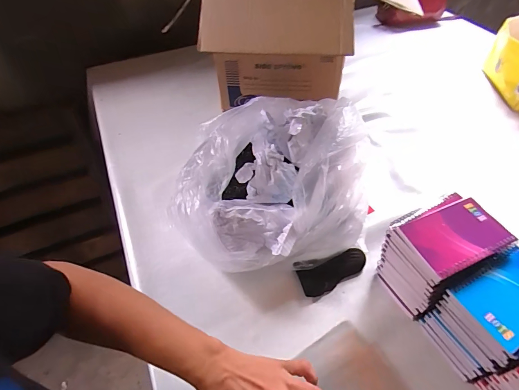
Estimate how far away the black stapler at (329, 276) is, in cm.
53.4
